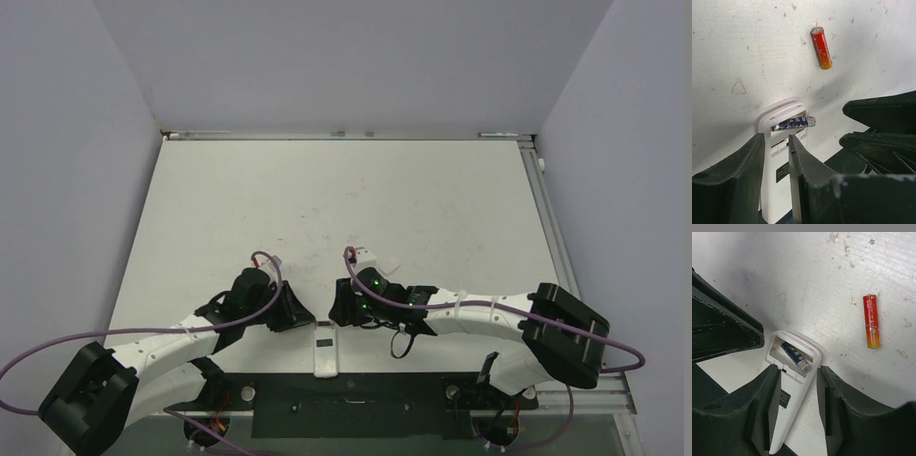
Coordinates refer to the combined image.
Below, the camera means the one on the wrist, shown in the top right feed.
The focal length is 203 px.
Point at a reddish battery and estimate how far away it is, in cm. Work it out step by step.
Location: (821, 47)
Edges: (816, 27), (826, 69)
Span in pixels = √((826 − 816)² + (69 − 27)²) = 43 px
Actual span ≈ 4.2 cm
Distance = focal length × actual span ÷ span in pixels = 203 × 4.2 ÷ 43 = 19.8 cm
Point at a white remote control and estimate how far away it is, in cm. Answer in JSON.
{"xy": [776, 196], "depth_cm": 22.0}
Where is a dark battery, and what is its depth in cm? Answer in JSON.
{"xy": [794, 123], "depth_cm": 17.5}
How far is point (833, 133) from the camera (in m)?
0.29
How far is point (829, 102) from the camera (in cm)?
24.7
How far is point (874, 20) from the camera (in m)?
0.25
